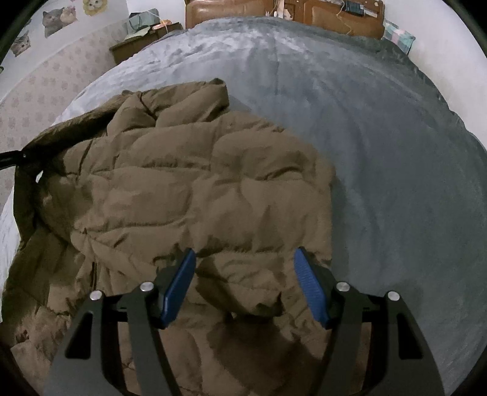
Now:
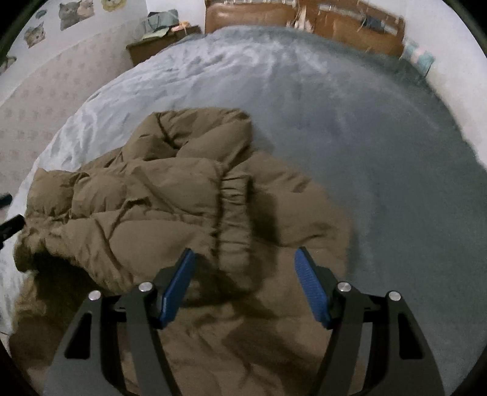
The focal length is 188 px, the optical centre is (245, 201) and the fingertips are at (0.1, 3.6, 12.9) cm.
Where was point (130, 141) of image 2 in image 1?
[113, 117]
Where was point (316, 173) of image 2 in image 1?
[292, 128]
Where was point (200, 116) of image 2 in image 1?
[178, 90]
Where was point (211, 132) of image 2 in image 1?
[188, 98]
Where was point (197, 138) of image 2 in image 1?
[174, 104]
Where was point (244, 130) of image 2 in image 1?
[219, 93]
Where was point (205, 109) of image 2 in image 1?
[183, 83]
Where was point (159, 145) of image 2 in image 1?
[140, 114]
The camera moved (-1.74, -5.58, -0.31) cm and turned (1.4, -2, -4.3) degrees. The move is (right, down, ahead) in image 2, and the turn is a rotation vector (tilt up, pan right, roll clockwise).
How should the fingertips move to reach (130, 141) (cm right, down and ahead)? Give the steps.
Match in image 1: (113, 117)
Lens distortion: too large to triangulate
Depth by eye ≈ 25.0 cm
Right of the camera ≈ -18.6 cm
Down from the camera ≈ -9.6 cm
Offset = (right, down, depth) − fingertips = (-18.6, -9.6, 25.0) − (0.1, 3.6, 12.9) = (-18.7, -13.2, 12.1) cm
Between the fingers? no
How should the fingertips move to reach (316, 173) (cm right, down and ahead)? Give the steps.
Match in image 1: (292, 128)
Lens distortion: too large to triangulate
Depth by eye ≈ 27.0 cm
Right of the camera ≈ 10.8 cm
Down from the camera ≈ -4.3 cm
Offset = (right, down, depth) − fingertips = (10.8, -4.3, 27.0) − (0.1, 3.6, 12.9) = (10.7, -7.9, 14.1) cm
Between the fingers? no
